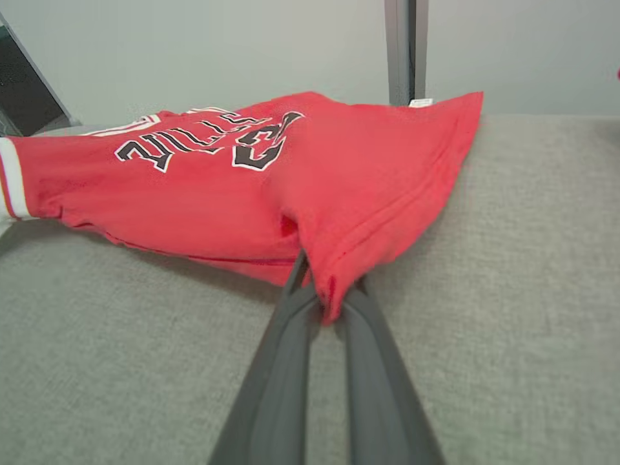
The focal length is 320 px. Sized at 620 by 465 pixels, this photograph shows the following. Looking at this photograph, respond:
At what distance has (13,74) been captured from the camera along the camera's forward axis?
1.547 metres

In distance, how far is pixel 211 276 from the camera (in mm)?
180

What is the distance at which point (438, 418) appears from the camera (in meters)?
0.109

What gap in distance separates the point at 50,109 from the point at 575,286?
2.292 m

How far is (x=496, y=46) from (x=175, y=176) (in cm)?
50.9

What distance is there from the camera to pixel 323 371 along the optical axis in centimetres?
12.8

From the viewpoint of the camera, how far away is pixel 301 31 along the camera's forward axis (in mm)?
558

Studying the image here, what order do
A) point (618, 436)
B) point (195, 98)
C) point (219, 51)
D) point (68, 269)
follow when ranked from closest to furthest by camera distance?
point (618, 436) < point (68, 269) < point (219, 51) < point (195, 98)

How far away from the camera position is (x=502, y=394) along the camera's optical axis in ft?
0.359

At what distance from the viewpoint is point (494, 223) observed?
0.169 meters

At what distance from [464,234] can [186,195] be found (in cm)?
17.6

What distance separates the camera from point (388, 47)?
1.710 feet

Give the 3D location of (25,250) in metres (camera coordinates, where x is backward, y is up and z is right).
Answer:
(-0.243, -0.014, -0.212)

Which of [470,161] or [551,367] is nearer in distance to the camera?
[551,367]

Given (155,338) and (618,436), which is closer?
(618,436)

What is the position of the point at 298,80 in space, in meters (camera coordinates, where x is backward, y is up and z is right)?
(-0.622, 0.301, -0.022)

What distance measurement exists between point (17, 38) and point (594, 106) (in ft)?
4.412

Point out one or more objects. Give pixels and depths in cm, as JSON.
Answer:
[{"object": "metal post", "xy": [406, 44], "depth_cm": 51.6}]
